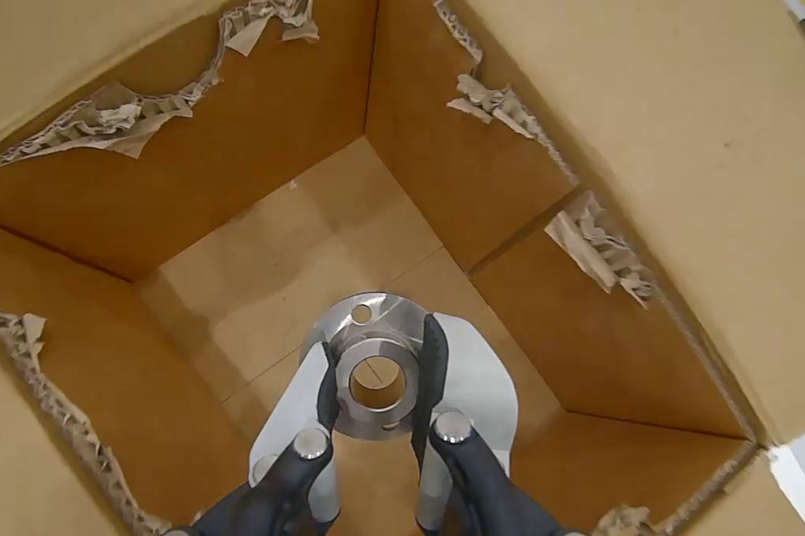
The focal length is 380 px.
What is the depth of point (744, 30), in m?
0.158
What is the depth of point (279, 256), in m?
0.304
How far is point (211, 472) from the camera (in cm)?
20.7
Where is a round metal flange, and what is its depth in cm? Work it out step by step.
Location: (370, 325)
Edges: (352, 436), (369, 292)
Size in pixels = √((369 - 352)² + (436 - 292)²) = 145 px
True size ≈ 4.8 cm
Distance from the camera = focal length · true size / size in pixels = 380 · 4.8 / 145 = 12.6 cm
